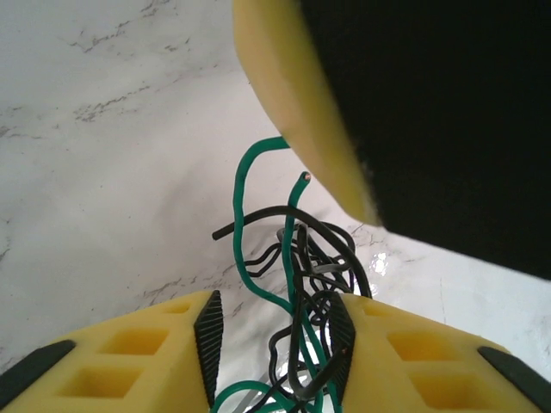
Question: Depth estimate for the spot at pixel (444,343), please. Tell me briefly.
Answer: 6.6 centimetres, roughly.

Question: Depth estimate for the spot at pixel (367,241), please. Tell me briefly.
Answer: 15.8 centimetres, roughly.

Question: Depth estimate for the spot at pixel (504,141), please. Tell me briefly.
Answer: 2.8 centimetres, roughly.

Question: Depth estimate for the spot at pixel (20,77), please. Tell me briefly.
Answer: 12.5 centimetres, roughly.

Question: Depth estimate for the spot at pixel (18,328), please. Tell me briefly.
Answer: 11.7 centimetres, roughly.

